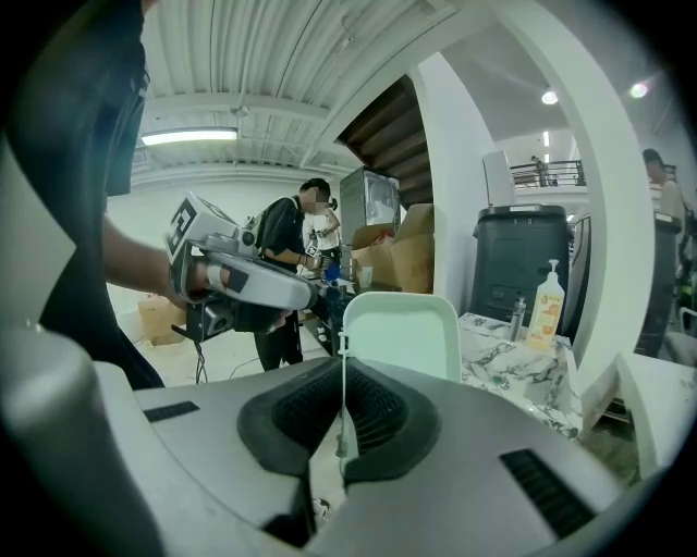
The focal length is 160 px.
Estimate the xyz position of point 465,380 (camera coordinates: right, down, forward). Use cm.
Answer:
(26.7, 23.7, 29.1)

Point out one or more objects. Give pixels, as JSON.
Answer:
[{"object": "soap dish", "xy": [401, 332]}]

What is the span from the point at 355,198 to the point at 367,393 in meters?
1.883

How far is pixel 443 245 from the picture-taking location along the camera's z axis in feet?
3.120

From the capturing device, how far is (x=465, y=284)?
1.148 meters

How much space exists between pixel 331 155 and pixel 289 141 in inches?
28.61

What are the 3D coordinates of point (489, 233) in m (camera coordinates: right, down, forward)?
(0.801, -0.245, 0.750)

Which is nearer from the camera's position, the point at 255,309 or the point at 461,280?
the point at 255,309

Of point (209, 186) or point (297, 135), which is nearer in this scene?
point (297, 135)

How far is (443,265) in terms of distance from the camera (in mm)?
967

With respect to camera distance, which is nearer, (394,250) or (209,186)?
(394,250)

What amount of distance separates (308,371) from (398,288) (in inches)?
39.16

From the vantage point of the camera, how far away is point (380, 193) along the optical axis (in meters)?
1.703

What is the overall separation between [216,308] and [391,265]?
39.44 inches

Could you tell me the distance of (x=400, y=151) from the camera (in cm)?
177.9

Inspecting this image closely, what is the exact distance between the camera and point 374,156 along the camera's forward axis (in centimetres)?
211.4

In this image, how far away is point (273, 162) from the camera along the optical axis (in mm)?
2544

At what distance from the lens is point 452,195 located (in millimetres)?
920
